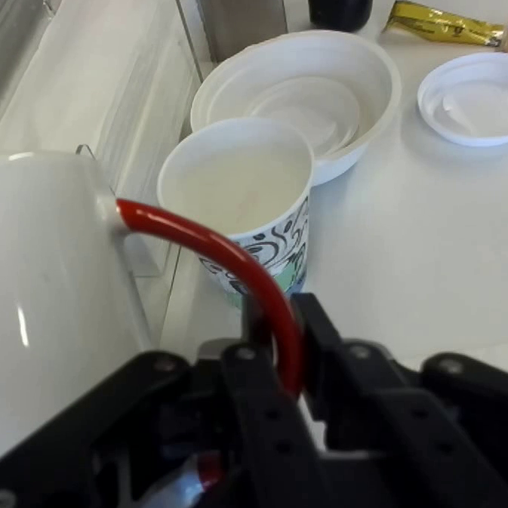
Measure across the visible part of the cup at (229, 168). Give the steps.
Real span ≈ 9.0 cm
Endpoints: (185, 138), (308, 223)
Apparent span = √((308 − 185)² + (223 − 138)²) = 150 px
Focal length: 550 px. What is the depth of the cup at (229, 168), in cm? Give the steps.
Depth = focal length × real span / apparent span = 550 × 9.0 / 150 = 33.0 cm
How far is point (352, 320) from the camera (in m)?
0.362
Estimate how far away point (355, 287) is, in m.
0.376
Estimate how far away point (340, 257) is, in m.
0.393
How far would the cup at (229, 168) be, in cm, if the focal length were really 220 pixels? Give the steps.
Depth = focal length × real span / apparent span = 220 × 9.0 / 150 = 13.2 cm
